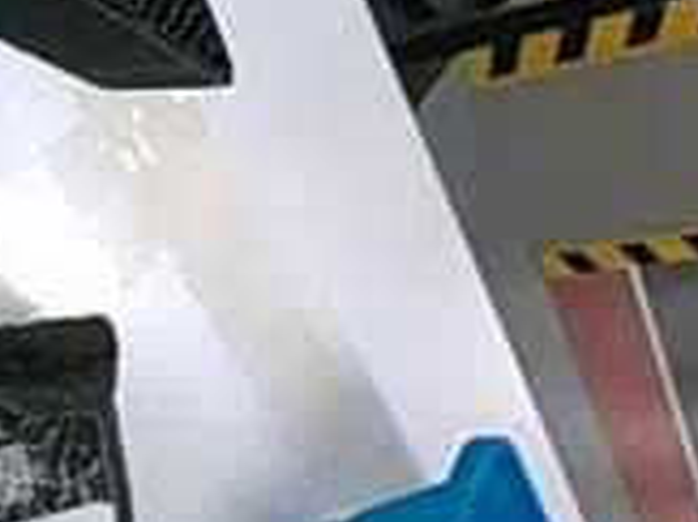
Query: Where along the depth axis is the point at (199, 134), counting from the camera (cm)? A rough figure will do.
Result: 38 cm or so.
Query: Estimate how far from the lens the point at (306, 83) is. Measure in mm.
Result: The camera is 443 mm from the point at (306, 83).
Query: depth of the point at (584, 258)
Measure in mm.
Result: The camera is 2596 mm from the point at (584, 258).
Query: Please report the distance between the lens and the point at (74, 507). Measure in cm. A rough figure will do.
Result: Maybe 26 cm.
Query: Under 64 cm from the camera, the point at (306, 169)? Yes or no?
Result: Yes.
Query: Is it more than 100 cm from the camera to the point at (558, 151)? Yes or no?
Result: Yes.
